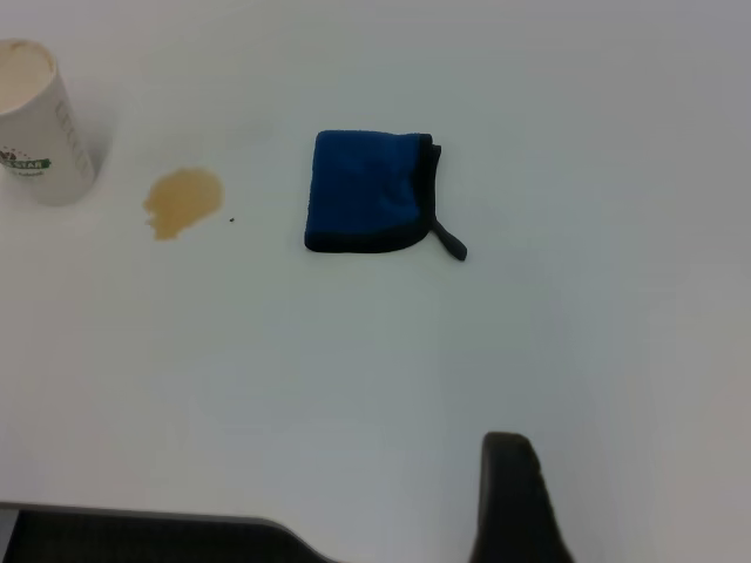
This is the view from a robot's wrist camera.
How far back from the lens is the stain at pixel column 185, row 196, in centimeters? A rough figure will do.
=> approx. 61 cm
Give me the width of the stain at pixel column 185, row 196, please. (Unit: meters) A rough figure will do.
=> approx. 0.07 m
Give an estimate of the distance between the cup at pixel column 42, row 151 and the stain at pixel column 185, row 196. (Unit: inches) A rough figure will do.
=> approx. 4 in
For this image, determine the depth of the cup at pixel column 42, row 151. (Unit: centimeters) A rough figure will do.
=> approx. 55 cm
